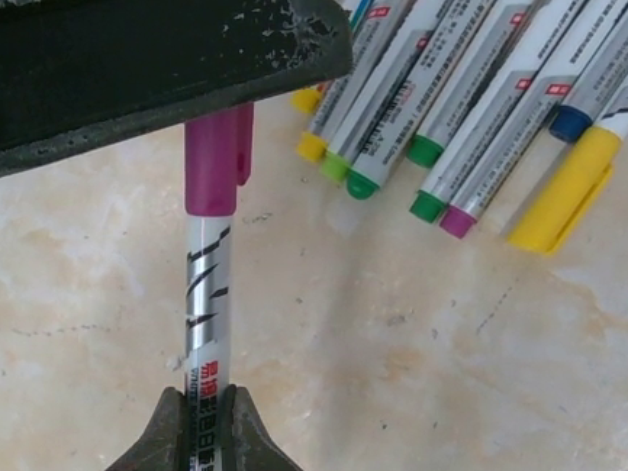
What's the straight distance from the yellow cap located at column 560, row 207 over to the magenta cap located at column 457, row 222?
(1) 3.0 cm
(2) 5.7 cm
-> 1
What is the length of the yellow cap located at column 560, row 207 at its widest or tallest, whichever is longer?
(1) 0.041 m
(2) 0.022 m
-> 1
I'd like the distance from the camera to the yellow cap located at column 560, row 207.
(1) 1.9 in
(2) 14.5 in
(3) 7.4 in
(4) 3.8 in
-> 3
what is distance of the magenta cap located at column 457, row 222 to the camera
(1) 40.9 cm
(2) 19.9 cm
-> 2
